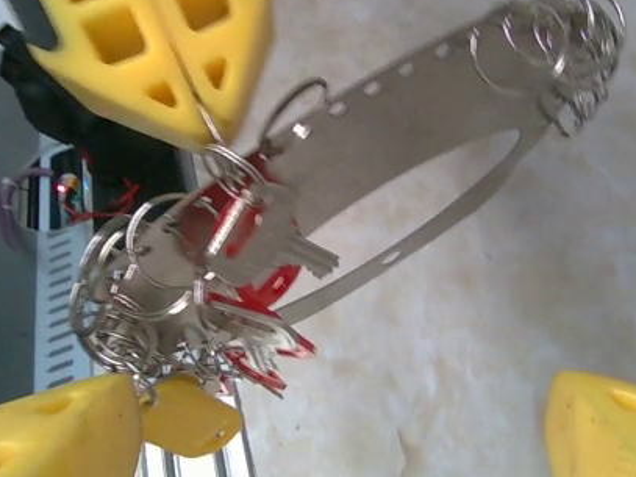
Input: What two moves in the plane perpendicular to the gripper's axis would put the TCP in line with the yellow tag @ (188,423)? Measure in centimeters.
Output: Left by 4.6cm, down by 7.7cm.
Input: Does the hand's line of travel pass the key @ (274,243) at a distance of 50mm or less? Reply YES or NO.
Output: YES.
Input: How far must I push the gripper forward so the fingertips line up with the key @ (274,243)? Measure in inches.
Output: 2.4in.
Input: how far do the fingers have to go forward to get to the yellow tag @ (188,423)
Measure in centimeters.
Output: 6.5cm.
